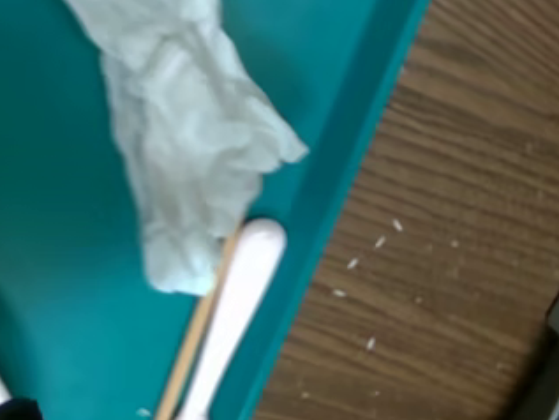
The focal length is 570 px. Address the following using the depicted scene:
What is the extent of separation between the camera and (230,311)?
0.259 metres

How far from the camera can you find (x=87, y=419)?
267mm

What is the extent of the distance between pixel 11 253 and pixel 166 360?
8.3cm

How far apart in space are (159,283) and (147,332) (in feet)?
0.132

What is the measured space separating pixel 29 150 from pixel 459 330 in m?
0.230

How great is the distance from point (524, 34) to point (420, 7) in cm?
6.7

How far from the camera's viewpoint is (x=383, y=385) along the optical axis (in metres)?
0.310

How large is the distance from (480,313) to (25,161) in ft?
0.773

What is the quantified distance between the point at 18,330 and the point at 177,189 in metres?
0.096

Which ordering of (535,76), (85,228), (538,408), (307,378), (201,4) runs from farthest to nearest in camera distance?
1. (538,408)
2. (307,378)
3. (535,76)
4. (85,228)
5. (201,4)

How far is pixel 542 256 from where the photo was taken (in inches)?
12.01

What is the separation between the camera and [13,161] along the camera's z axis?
22.0cm

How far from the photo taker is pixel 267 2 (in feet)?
0.723

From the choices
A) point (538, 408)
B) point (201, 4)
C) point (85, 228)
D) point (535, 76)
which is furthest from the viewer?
point (538, 408)

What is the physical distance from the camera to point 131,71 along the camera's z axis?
0.641 ft

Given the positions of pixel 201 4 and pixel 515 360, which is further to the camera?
pixel 515 360

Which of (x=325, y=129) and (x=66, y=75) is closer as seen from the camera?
(x=66, y=75)

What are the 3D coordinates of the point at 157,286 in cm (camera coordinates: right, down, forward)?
(-4.8, 3.1, 23.1)

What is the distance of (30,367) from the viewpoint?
251 mm

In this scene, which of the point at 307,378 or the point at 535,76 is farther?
the point at 307,378

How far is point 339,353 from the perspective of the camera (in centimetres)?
29.4

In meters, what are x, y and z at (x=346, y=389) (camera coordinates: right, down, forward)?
(0.036, 0.097, 0.304)

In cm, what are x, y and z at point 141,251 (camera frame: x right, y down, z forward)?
(-5.7, 1.8, 24.4)
